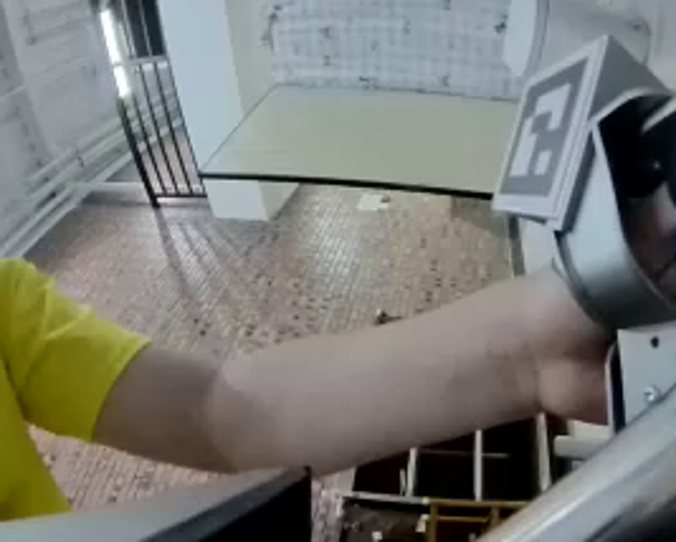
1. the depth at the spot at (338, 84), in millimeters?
Around 2196 millimeters.
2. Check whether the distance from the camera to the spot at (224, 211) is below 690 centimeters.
Yes.
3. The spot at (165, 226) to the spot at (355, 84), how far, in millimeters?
roughly 2842 millimeters
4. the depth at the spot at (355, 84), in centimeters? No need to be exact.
That's 216 centimeters.
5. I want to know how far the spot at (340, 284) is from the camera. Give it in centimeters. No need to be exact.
317 centimeters.
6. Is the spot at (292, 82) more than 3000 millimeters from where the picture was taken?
No.
